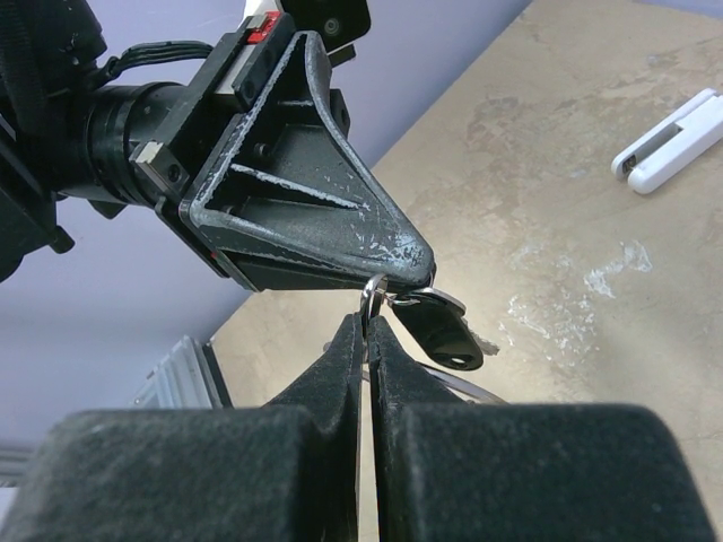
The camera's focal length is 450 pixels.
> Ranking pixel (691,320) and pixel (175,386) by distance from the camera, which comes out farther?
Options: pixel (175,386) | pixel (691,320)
pixel (175,386)
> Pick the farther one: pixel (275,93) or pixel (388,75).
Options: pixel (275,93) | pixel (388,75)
pixel (388,75)
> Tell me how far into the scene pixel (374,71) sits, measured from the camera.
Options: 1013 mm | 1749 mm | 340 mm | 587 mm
587 mm
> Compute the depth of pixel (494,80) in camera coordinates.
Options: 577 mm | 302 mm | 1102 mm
577 mm
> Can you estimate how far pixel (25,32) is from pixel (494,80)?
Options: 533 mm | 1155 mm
533 mm
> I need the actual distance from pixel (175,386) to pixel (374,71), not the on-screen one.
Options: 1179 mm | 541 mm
541 mm
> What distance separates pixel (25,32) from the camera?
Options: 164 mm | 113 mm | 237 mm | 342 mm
164 mm
